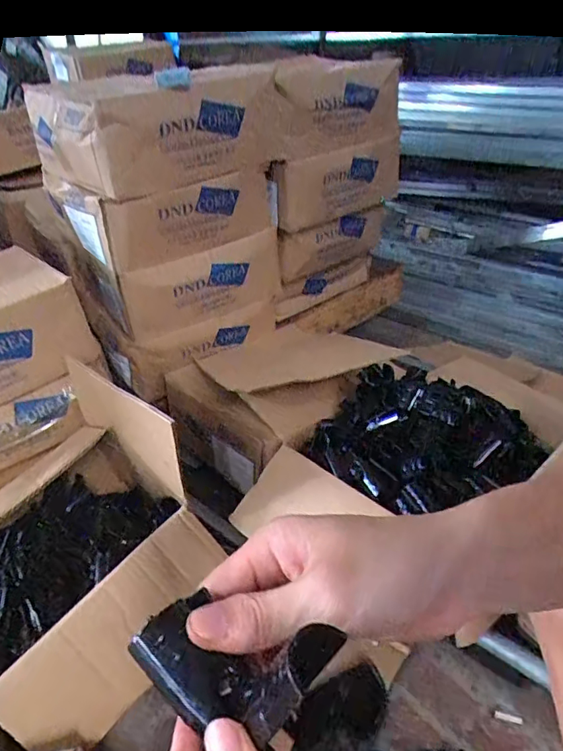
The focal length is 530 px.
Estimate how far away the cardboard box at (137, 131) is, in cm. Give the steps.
Endpoints: (37, 148), (279, 118)
Real size ≈ 40.9 cm
Apparent size = √((279 − 37)² + (148 − 118)²) = 244 px
Depth = focal length × real size ÷ apparent size = 530 × 40.9 ÷ 244 = 88.8 cm
